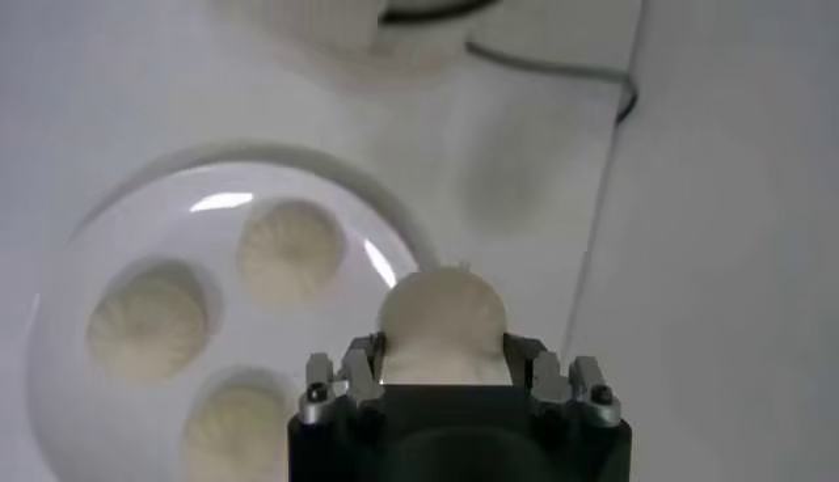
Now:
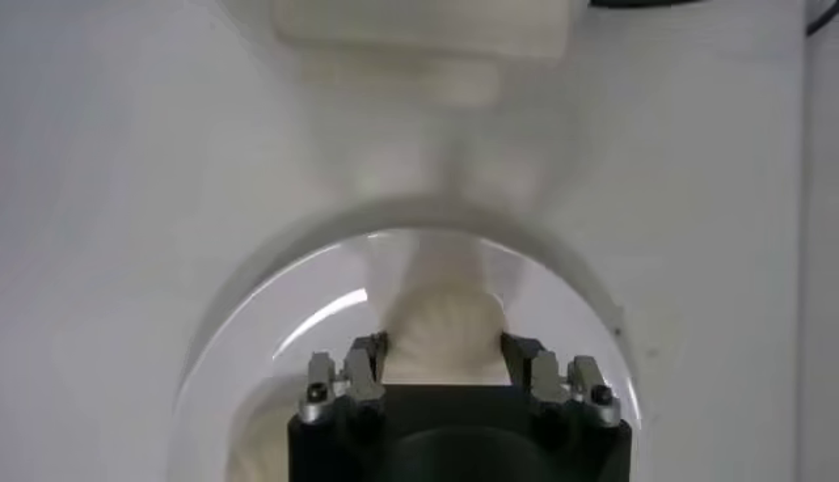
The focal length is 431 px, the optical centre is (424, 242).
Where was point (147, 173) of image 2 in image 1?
[96, 82]
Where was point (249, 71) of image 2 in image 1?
[206, 36]
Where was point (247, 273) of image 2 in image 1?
[154, 182]
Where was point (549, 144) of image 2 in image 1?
[414, 162]
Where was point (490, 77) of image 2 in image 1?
[385, 102]
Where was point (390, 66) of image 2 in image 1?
[314, 69]
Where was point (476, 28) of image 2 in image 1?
[385, 65]
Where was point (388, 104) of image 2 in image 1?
[305, 95]
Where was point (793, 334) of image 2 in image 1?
[548, 346]
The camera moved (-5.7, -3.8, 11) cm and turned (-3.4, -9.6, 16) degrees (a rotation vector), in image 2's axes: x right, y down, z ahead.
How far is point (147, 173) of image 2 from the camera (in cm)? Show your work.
Same point in image 1: (96, 82)
Lens distortion: small
Without the rotation = (96, 82) rotated by (3.4, 9.6, -16) degrees = (163, 151)
Parallax in y = 151 − 173 = -22 px
Pixels from centre = 151 − 242 = -91 px
Depth = (focal length × move down − pixels from centre × move ahead) ÷ parallax = (431 × (-3.8) − (-91) × 11) ÷ (-22) = (-1637.8 − (-1001)) ÷ (-22) = -636.8 ÷ (-22) = 28.9 cm
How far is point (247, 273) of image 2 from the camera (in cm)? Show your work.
Same point in image 1: (154, 182)
Lens distortion: small
Without the rotation = (154, 182) rotated by (3.4, 9.6, -16) degrees = (235, 224)
Parallax in y = 224 − 273 = -49 px
Pixels from centre = 224 − 242 = -18 px
Depth = (focal length × move down − pixels from centre × move ahead) ÷ parallax = (431 × (-3.8) − (-18) × 11) ÷ (-49) = (-1637.8 − (-198)) ÷ (-49) = -1439.8 ÷ (-49) = 29.4 cm
